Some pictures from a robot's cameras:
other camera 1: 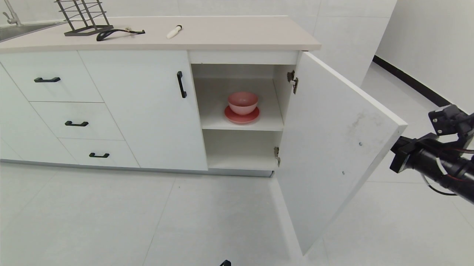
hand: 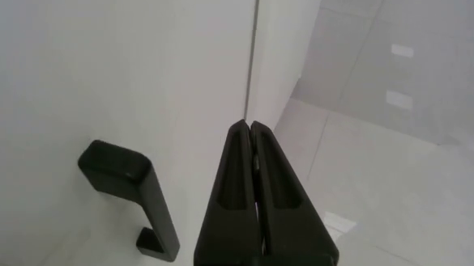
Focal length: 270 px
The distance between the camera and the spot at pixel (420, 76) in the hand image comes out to 911 mm.
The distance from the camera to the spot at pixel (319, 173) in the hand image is 854 mm.
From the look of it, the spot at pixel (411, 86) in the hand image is 942 mm from the camera.
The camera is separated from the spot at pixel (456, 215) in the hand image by 774 mm.
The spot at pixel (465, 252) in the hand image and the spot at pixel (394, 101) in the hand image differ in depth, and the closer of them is the spot at pixel (465, 252) in the hand image.
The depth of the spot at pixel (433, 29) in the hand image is 800 mm.
